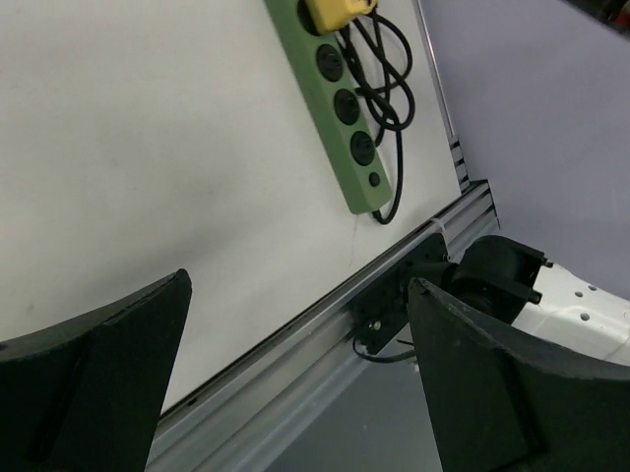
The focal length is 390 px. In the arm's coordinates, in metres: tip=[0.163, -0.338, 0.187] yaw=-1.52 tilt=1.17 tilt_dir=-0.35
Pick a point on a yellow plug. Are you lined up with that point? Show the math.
Yellow plug: pixel (331, 15)
Where the gripper would land if lowered straight down: (139, 283)
Offset right in the picture ~ 0.125 m
Offset up in the picture ~ 0.242 m
Picture right, in the arm's axes = (cos(yaw), sin(yaw)) = (cos(-1.52), sin(-1.52)) = (0.051, -0.999)
Picture up, in the arm's axes = (-sin(yaw), cos(yaw)) = (0.999, 0.051)
Move = offset right * picture right + offset up * picture up = 0.125 * (0.051, -0.999) + 0.242 * (0.999, 0.051) = (0.248, -0.113) m
Goal = tip + move = (0.163, -0.338) + (0.248, -0.113) = (0.411, -0.451) m
Length of the move = sqrt(0.248**2 + (-0.113)**2) = 0.273 m
Lined up (within 0.02 m)? 0.273 >= 0.02, so no
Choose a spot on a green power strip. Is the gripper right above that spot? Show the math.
Green power strip: pixel (313, 54)
Where the gripper would land if lowered straight down: (139, 283)
Offset right in the picture ~ 0.129 m
Offset up in the picture ~ 0.218 m
Picture right, in the arm's axes = (cos(yaw), sin(yaw)) = (cos(-1.52), sin(-1.52)) = (0.051, -0.999)
Picture up, in the arm's axes = (-sin(yaw), cos(yaw)) = (0.999, 0.051)
Move = offset right * picture right + offset up * picture up = 0.129 * (0.051, -0.999) + 0.218 * (0.999, 0.051) = (0.224, -0.118) m
Goal = tip + move = (0.163, -0.338) + (0.224, -0.118) = (0.387, -0.456) m
Length of the move = sqrt(0.224**2 + (-0.118)**2) = 0.253 m
Lined up (within 0.02 m)? 0.253 >= 0.02, so no
